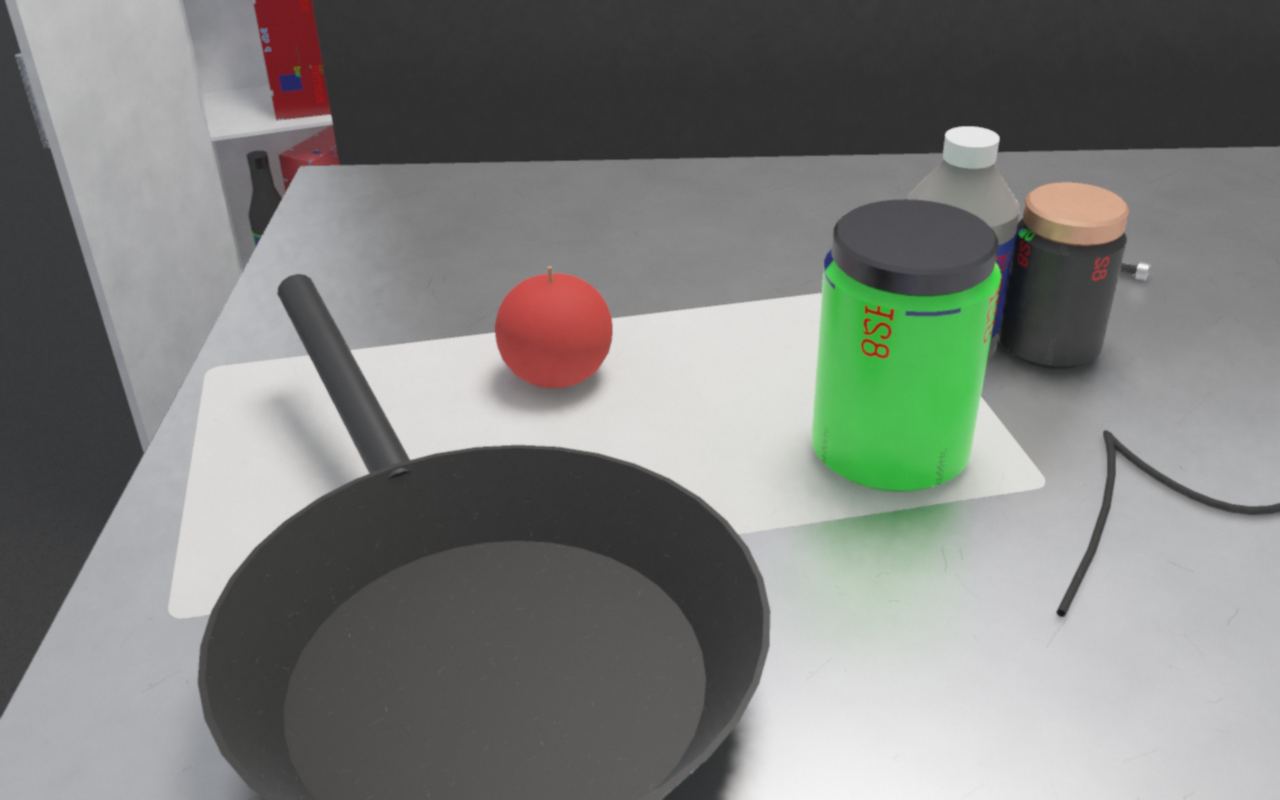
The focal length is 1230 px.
As the crow flies, the jar at (903,342) to the pan at (479,622) is 24.4 centimetres.
The range from the camera to the pan at (479,622) is 57.8 centimetres.
Seen from the camera, the jar at (903,342) lies at a depth of 60.0 centimetres.
